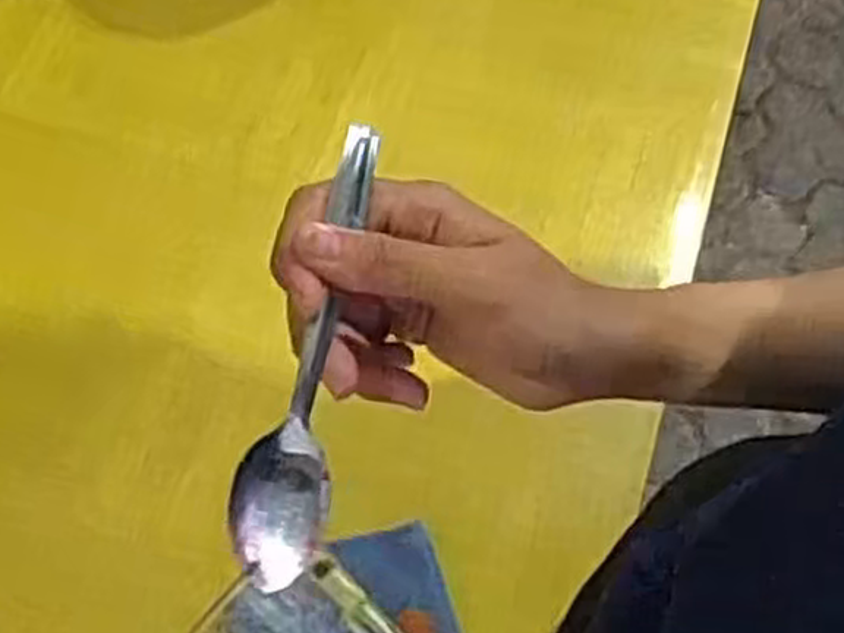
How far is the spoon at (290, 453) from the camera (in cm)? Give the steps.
Opposite edges: (349, 128), (284, 590)
True span parallel to the image plane ≈ 13.6 cm
Apparent span = √((349 - 284)² + (590 - 128)²) = 467 px
Focal length ≈ 1120 px
Depth = focal length × true span / apparent span = 1120 × 13.6 / 467 = 32.6 cm
